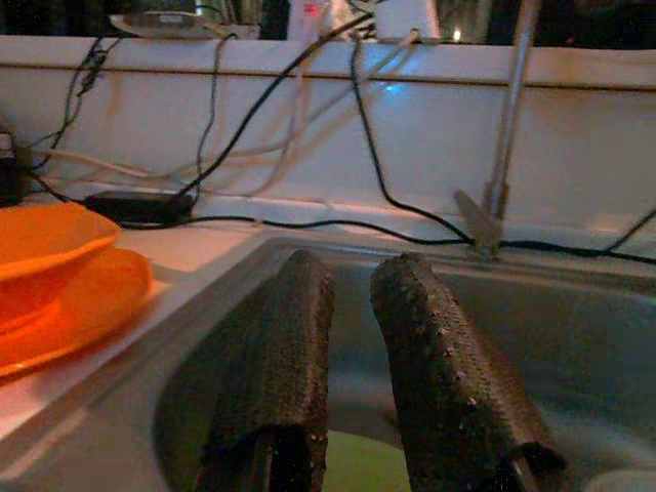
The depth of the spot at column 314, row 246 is 48.6 cm.
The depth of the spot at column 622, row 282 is 42.9 cm.
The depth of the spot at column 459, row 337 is 6.7 cm.
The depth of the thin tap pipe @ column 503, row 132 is 43.8 cm.
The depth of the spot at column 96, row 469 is 17.3 cm.
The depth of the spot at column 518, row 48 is 41.1 cm.
